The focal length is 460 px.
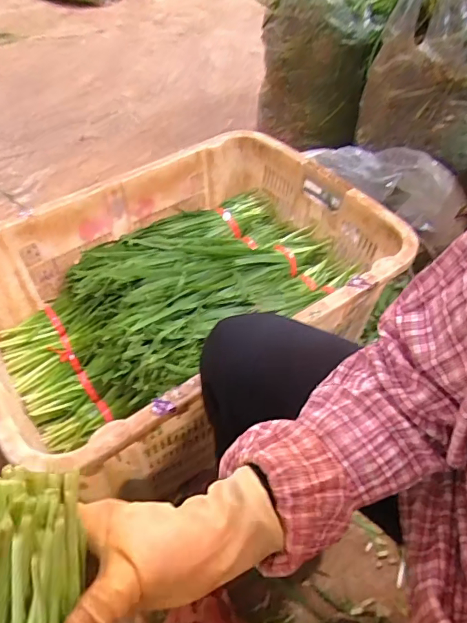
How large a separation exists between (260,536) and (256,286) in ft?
1.703

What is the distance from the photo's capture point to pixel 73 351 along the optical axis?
0.802 m

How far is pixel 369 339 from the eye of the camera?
1001 mm

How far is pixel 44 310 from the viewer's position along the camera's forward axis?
845 mm

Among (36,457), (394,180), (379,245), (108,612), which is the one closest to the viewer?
(108,612)

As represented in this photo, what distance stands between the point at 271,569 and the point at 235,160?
0.774 meters

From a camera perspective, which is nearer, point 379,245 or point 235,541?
point 235,541

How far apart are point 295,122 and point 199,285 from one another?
2.567 feet

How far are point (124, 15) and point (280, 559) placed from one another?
8.490 ft

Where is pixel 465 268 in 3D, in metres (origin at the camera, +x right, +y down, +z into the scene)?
(0.161, -0.030, 0.328)

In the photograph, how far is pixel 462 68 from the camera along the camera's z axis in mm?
936

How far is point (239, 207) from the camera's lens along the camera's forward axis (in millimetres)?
946

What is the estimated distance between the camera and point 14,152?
148.2cm

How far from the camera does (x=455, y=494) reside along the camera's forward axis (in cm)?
39.9

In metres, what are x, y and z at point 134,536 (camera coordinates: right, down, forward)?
(-0.062, 0.139, 0.285)

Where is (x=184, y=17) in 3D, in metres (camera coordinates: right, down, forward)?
(-0.241, -1.438, 2.202)

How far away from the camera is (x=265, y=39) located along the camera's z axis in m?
1.194

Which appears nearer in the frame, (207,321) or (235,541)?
(235,541)

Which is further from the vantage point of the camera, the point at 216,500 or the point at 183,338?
the point at 183,338

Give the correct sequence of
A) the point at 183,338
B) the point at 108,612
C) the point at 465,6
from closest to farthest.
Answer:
the point at 108,612 → the point at 183,338 → the point at 465,6

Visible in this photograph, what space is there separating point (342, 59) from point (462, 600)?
1178 millimetres

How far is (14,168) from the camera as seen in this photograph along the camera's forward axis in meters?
1.436

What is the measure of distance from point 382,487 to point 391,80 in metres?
0.945
